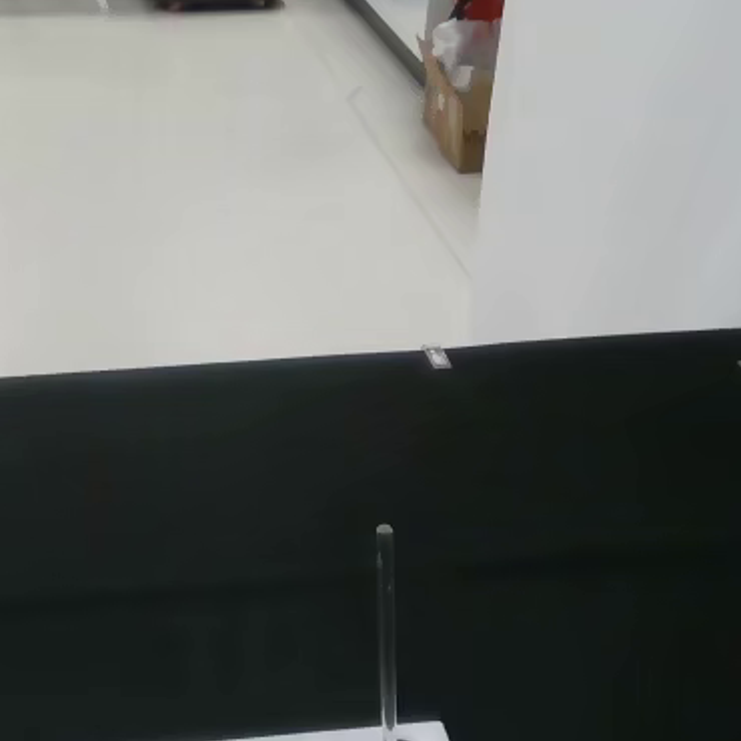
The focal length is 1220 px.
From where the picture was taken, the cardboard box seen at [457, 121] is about 132.9 inches away.
